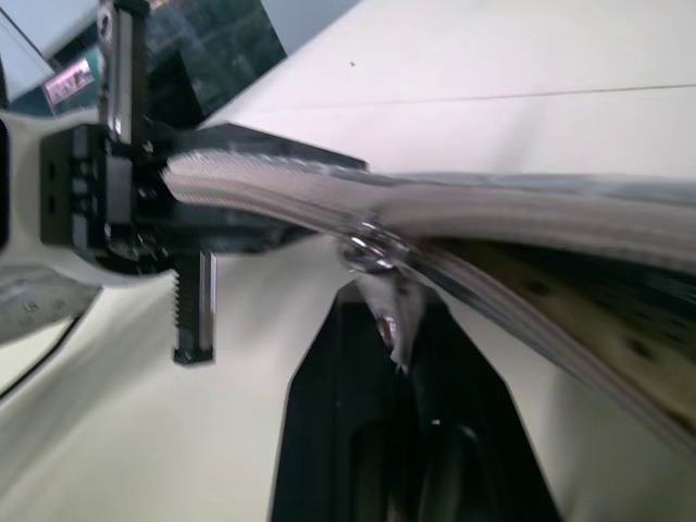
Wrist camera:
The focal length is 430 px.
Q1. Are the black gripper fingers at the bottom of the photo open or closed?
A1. Closed, or nearly so

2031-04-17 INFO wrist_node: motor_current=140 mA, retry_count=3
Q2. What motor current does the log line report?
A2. The log line reports a motor current of 140 mA.

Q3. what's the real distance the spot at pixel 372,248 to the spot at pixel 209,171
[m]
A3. 0.040

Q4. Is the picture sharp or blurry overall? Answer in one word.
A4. Blurry

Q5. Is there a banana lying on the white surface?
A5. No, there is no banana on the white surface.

